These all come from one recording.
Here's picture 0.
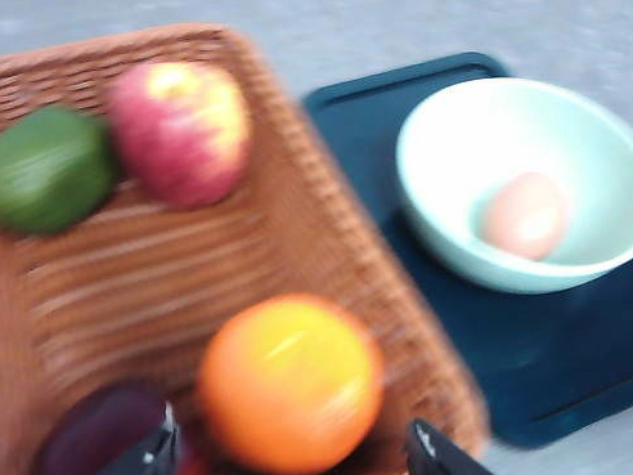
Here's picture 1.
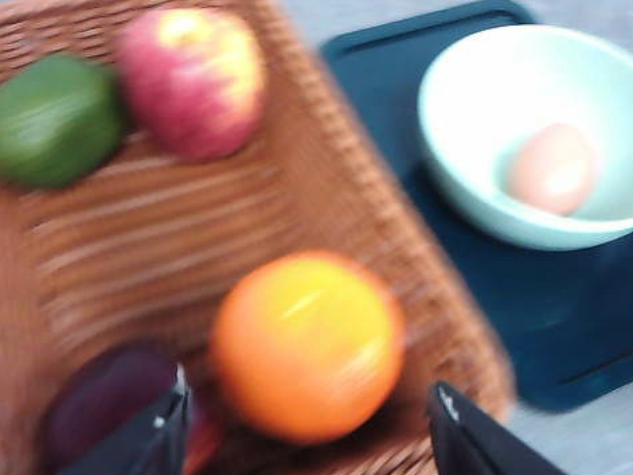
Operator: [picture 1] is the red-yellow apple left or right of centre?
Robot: Left.
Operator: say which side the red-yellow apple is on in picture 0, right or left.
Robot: Left.
